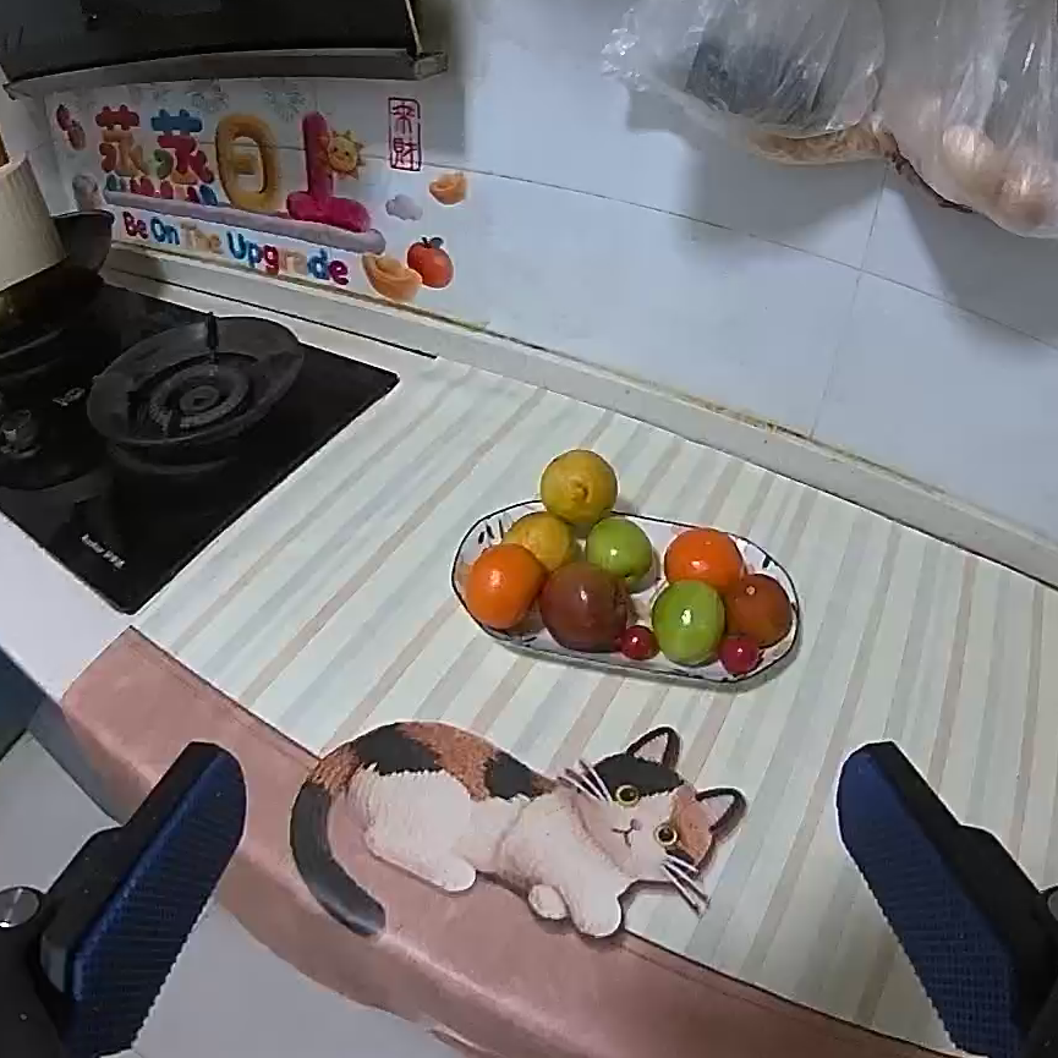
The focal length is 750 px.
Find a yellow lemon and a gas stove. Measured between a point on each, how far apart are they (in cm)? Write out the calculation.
Yellow lemon: pixel (576, 487), depth ≈ 59.4 cm
Gas stove: pixel (209, 415), depth ≈ 73.5 cm
Difference across the image ≈ 38.8 cm
Depth difference = 73.5 − 59.4 = 14.1 cm
Straight-line distance = √(difference across the image² + depth difference²) = √(38.8² + 14.1²) = 41.3 cm
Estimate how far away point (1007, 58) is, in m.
0.330
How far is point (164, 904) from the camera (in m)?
0.082
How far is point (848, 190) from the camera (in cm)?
53.7
